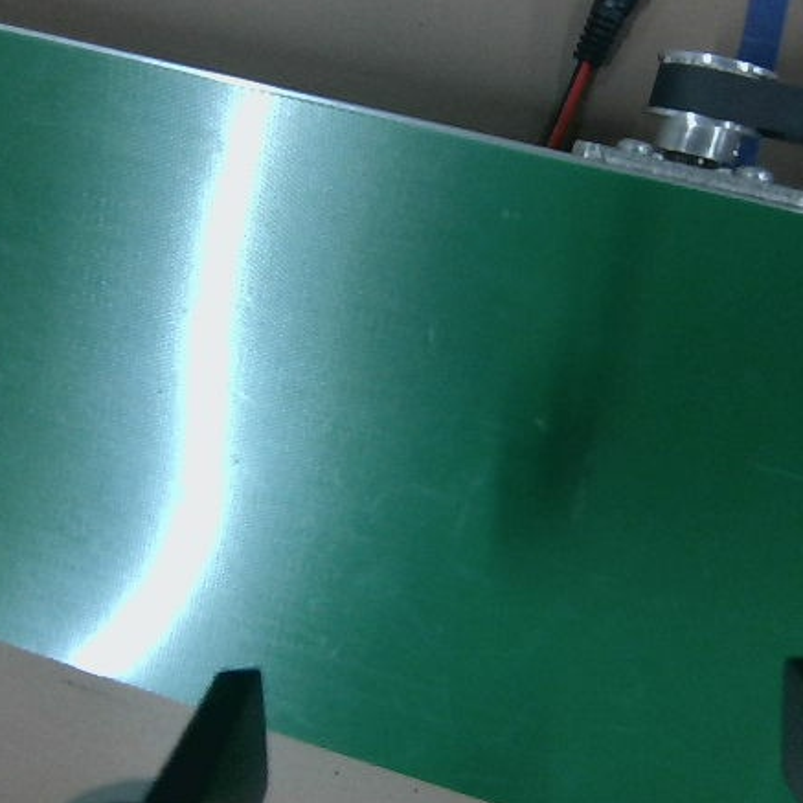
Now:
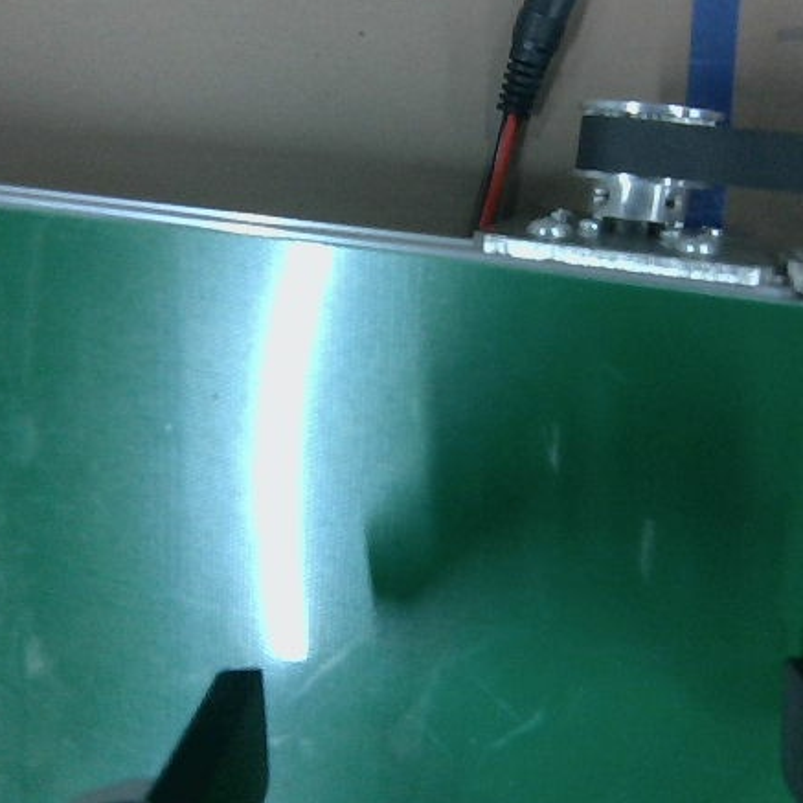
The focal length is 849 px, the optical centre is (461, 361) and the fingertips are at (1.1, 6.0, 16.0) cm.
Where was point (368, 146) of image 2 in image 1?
[452, 75]
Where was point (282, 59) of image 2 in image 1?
out of view
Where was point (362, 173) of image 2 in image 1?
[443, 98]
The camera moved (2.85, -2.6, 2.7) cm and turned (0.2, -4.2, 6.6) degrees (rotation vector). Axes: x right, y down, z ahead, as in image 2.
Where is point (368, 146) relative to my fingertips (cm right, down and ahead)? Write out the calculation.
Same point in image 1: (452, 75)
Lens distortion: small
Without the rotation = (452, 75) rotated by (-0.2, 4.2, -6.6) degrees = (481, 77)
Shift in x = 481 − 368 = 113 px
Pixels from centre = 481 − 461 = 20 px
Depth = (focal length × move right − pixels from centre × move ahead) ÷ shift = (849 × 2.85 − 20 × 2.7) ÷ 113 = (2419.65 − 54) ÷ 113 = 2365.65 ÷ 113 = 20.9 cm
Right of the camera = (x − centre x) × depth ÷ focal length = (368 − 461) × 20.9 ÷ 849 = -2.3 cm
Down from the camera = (y − centre y) × depth ÷ focal length = (146 − 361) × 20.9 ÷ 849 = -5.3 cm
From the fingertips = (right, down, depth) − fingertips = (-2.3, -5.3, 20.9) − (1.1, 6.0, 16.0) = (-3.4, -11.3, 4.9) cm
Between the fingers? no
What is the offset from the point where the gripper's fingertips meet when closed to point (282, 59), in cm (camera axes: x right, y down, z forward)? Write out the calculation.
Same point in image 1: out of view, so can't triangulate
Depth by eye ≈ 21.2 cm
Right of the camera = (x − centre x) × depth ÷ focal length = (282 − 461) × 21.2 ÷ 849 = -4.5 cm
Down from the camera = (y − centre y) × depth ÷ focal length = (59 − 361) × 21.2 ÷ 849 = -7.5 cm
From the fingertips = (right, down, depth) − fingertips = (-4.5, -7.5, 21.2) − (1.1, 6.0, 16.0) = (-5.6, -13.5, 5.2) cm
Between the fingers? no
